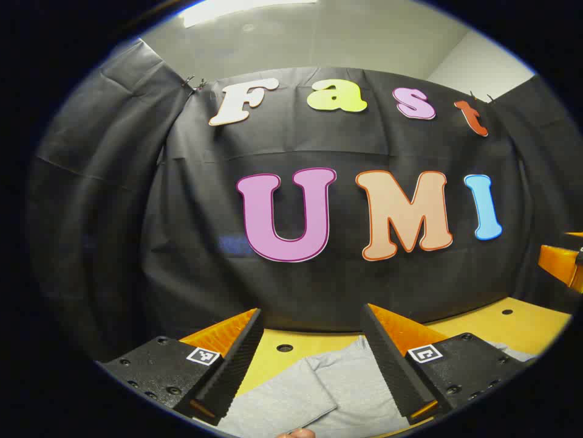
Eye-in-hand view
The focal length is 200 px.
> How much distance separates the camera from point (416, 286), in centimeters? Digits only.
50.9
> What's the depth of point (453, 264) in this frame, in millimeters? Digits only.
466
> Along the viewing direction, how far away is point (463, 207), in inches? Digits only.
19.3
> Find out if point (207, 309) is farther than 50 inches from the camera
no
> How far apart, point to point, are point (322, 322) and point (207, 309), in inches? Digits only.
16.6
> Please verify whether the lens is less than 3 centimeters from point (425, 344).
no
